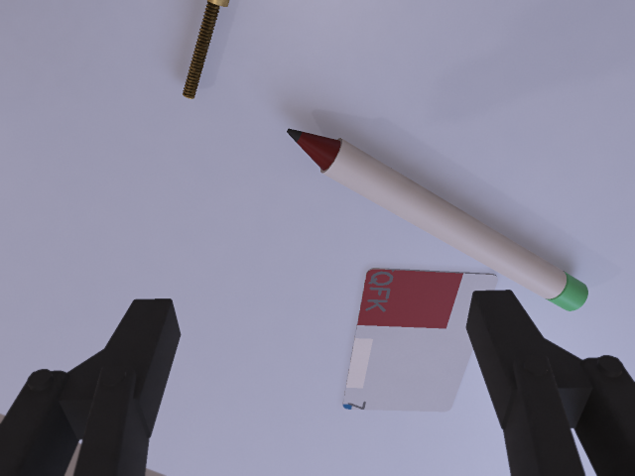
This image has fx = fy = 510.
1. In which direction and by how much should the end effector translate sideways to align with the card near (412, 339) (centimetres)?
Maybe 4.1 centimetres to the right.
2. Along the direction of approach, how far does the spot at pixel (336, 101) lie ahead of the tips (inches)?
2.5 inches from the fingertips.
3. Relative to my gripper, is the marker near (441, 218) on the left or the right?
Easy: right.
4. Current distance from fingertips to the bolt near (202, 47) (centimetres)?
Close to 8.4 centimetres.
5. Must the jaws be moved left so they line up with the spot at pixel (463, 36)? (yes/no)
No
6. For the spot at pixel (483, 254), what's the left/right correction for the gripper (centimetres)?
I'd say 5.9 centimetres to the right.
